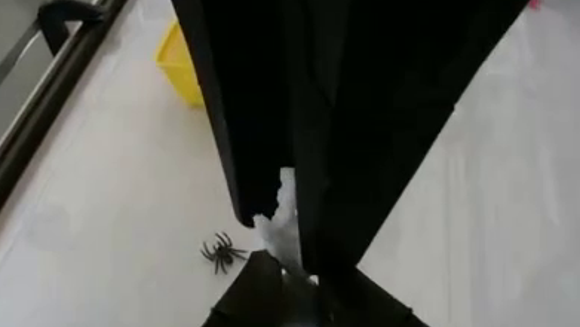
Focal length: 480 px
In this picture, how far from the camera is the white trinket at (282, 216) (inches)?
around 4.1 inches
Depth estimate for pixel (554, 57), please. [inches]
around 18.7 inches
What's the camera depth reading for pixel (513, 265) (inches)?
around 13.2 inches
